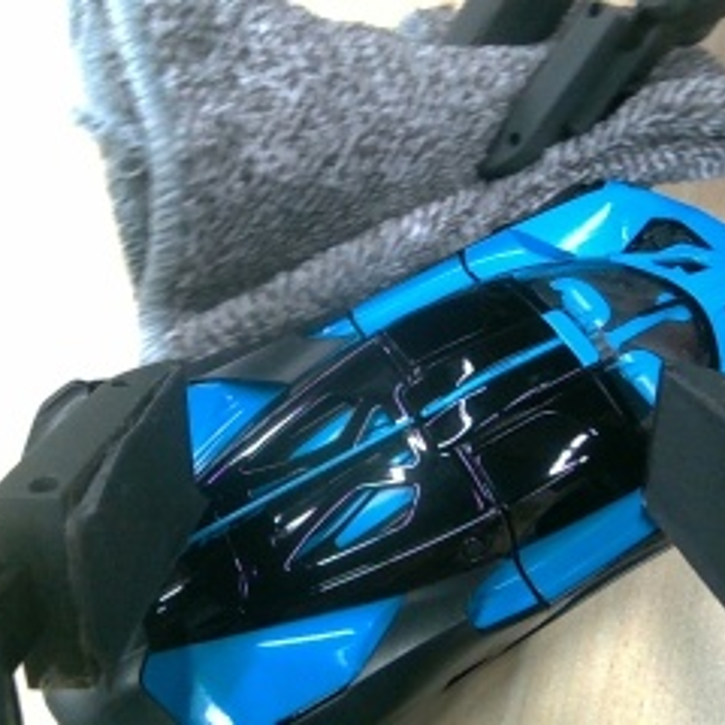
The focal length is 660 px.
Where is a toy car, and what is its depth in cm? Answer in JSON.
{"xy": [421, 436], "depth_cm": 9.0}
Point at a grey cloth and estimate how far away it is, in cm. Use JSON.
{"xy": [291, 128], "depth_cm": 12.1}
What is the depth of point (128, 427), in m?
0.075
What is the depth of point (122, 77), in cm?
10.4
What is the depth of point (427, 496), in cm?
8.7
